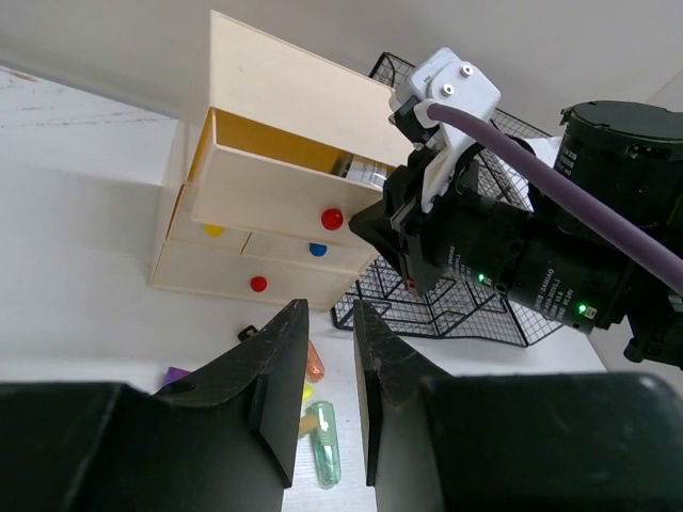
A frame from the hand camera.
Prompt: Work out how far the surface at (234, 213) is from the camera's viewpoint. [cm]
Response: 36.0 centimeters

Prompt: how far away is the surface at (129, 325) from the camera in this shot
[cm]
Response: 42.2 centimeters

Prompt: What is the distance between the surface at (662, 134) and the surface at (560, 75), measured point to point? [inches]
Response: 27.3 inches

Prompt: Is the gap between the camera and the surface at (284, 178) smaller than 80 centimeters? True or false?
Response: true

